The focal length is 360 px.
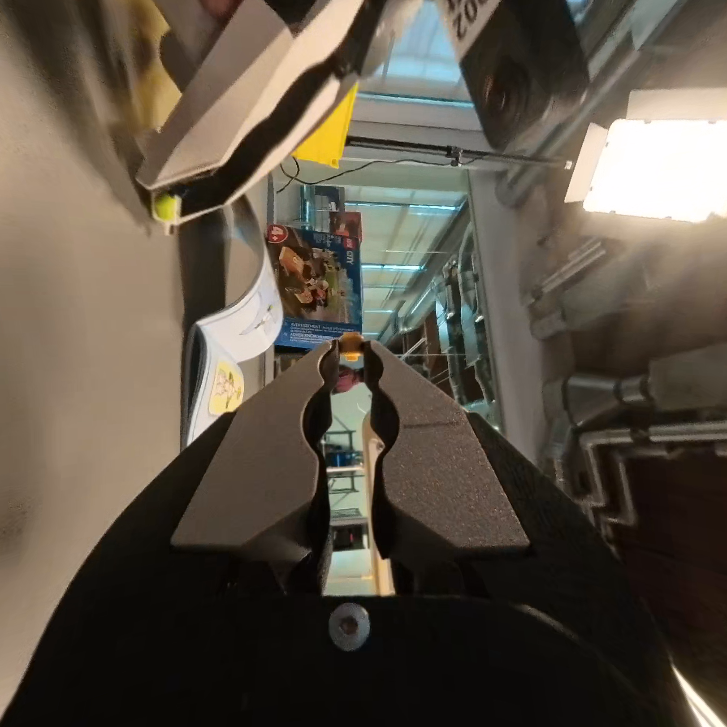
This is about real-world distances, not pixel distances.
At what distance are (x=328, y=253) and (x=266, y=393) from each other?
0.488m

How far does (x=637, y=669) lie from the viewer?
4.9 cm

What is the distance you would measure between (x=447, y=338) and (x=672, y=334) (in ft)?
8.975

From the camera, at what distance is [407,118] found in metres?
3.449

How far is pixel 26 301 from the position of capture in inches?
2.96

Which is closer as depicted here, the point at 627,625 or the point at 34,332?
the point at 627,625

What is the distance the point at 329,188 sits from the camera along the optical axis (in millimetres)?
3741

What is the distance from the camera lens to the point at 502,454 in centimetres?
8.3

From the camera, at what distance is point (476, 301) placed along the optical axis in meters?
4.166

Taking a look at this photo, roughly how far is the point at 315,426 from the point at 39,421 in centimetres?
6.3

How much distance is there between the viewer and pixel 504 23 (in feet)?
0.506

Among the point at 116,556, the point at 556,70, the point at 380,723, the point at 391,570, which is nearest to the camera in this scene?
the point at 380,723

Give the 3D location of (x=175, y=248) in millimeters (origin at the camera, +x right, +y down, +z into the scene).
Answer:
(-86, -52, 165)

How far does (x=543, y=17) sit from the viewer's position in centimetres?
14.9

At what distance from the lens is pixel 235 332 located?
0.696 feet

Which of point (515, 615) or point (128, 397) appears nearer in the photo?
point (515, 615)

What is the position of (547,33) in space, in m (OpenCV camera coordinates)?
(0.072, -0.130, 0.150)

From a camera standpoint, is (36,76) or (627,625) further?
(36,76)

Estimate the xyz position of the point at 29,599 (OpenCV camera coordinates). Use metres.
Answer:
(-0.071, 0.050, 0.073)

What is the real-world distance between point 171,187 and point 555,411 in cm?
337.0

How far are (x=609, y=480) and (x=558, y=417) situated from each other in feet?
1.898

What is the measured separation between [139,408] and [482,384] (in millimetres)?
4219

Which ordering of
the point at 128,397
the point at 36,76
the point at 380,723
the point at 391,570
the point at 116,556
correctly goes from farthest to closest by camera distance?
the point at 391,570
the point at 128,397
the point at 36,76
the point at 116,556
the point at 380,723
